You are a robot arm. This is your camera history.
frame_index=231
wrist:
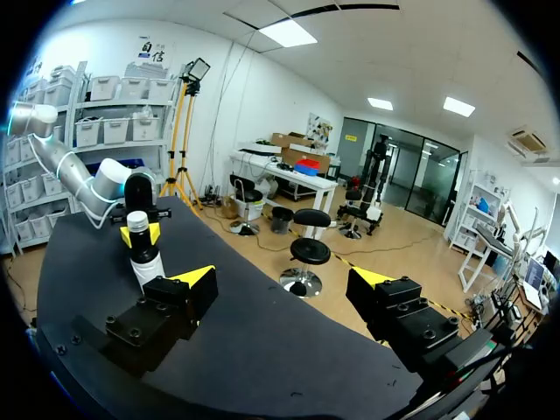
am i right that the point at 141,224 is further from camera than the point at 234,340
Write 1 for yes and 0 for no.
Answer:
0
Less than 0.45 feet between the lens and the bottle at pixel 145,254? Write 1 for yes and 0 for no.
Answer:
0
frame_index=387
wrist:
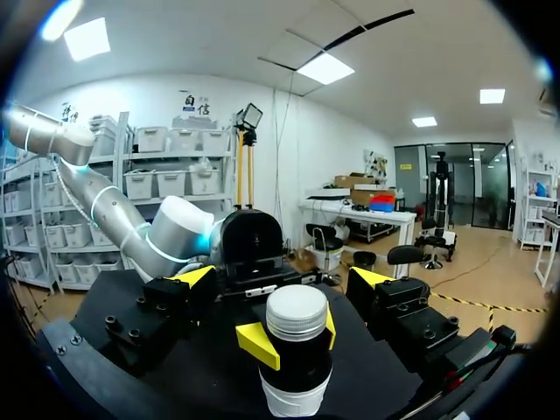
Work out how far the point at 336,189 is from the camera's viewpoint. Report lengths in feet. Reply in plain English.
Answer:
7.0 feet from the camera.
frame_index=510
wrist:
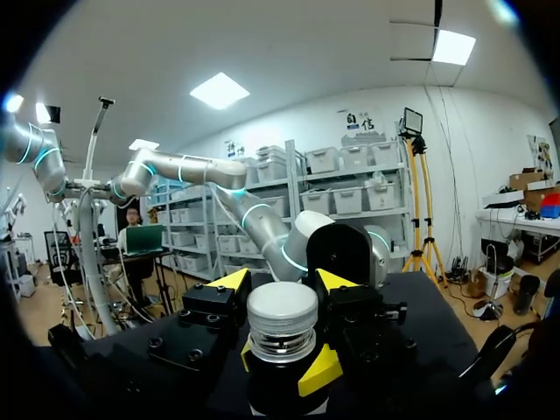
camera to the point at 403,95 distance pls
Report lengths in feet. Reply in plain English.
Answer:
5.5 feet or so.
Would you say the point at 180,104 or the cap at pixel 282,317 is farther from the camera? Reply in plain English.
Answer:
It's the point at 180,104.
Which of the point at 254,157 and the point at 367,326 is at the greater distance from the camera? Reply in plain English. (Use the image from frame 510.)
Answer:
The more distant is the point at 254,157.
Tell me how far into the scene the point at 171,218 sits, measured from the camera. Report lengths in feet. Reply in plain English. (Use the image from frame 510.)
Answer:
About 9.5 feet from the camera.
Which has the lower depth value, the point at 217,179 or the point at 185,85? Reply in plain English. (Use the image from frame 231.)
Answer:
That's the point at 185,85.
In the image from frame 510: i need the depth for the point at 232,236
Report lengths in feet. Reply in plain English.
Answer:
Estimated at 7.5 feet.
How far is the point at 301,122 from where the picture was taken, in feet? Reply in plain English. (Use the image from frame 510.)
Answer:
7.8 feet, roughly.
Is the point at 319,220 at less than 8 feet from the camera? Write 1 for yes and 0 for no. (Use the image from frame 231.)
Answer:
1
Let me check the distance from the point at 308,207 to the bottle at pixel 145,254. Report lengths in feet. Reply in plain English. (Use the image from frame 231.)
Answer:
About 9.7 feet.
